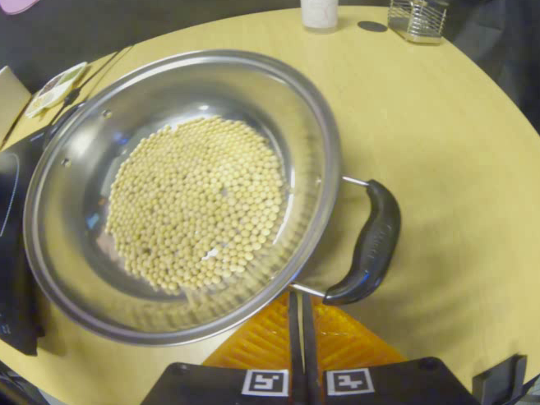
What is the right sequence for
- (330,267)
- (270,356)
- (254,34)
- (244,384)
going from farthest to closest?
(254,34) → (330,267) → (270,356) → (244,384)

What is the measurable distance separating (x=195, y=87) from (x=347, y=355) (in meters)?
0.284

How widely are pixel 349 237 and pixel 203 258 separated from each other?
11.9cm

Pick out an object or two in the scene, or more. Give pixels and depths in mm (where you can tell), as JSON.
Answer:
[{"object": "table", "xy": [468, 160], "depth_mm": 215}, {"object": "glass holder", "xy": [417, 15]}, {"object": "pot", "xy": [185, 196], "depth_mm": 232}]

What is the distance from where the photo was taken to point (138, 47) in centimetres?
44.5

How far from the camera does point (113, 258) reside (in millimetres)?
216

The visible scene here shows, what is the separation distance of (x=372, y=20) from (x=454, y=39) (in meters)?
0.314

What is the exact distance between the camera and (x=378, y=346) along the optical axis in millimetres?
86

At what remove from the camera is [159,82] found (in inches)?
9.43

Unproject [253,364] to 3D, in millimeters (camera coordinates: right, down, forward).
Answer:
(-8, 68, 81)

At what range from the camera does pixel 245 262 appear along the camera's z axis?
19.8cm

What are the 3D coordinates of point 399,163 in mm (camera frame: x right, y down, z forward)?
(121, -42, 225)

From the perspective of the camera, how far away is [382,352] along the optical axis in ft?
0.268

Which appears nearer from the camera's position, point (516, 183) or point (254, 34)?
point (516, 183)

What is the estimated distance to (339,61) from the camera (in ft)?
1.022

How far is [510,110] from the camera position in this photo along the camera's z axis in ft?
0.780

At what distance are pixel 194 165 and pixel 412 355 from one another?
26.6cm

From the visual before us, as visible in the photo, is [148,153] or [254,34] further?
[254,34]
